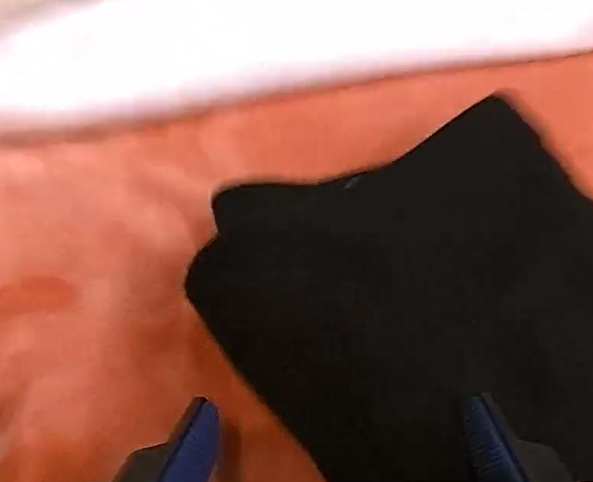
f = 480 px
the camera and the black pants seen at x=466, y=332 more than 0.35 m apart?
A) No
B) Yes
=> A
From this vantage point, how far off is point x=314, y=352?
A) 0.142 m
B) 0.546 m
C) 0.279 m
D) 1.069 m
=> A
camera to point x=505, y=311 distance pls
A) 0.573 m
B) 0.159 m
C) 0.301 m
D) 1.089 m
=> B
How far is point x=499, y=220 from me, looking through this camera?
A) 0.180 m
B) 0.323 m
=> A
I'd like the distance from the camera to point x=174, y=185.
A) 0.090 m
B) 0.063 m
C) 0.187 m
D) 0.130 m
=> C
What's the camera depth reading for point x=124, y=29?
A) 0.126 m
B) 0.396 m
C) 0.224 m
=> C
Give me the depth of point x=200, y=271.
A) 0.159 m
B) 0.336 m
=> A
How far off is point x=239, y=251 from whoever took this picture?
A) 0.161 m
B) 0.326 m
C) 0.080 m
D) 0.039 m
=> A
